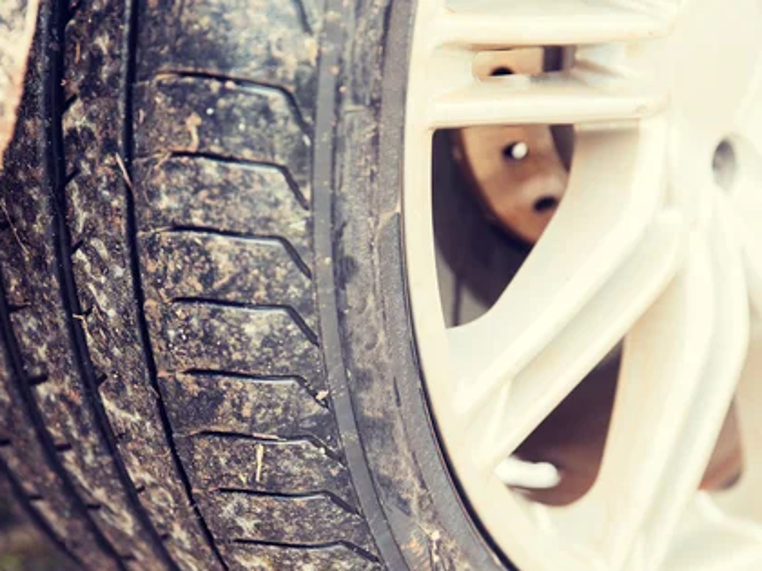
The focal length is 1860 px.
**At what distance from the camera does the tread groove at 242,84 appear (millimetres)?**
575 millimetres

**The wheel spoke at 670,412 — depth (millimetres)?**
714 millimetres

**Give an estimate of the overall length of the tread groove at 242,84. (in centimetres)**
5 centimetres

